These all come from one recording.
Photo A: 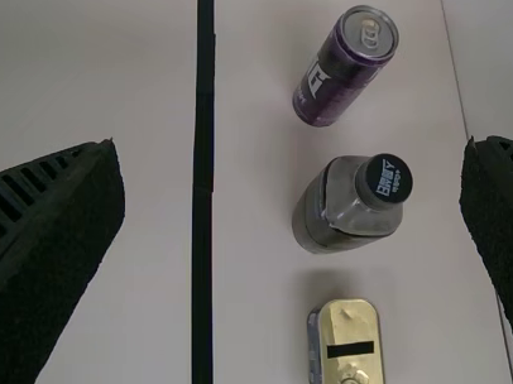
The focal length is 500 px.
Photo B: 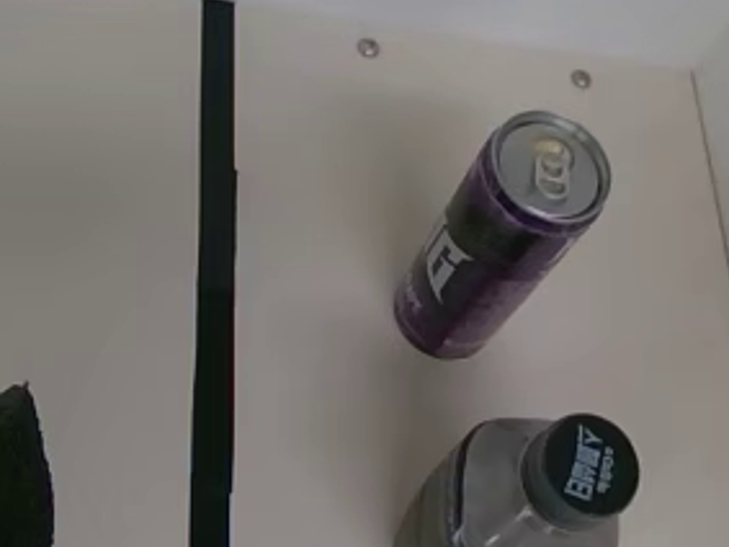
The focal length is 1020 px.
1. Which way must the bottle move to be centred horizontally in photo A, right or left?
Left.
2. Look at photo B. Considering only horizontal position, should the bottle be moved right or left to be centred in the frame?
Left.
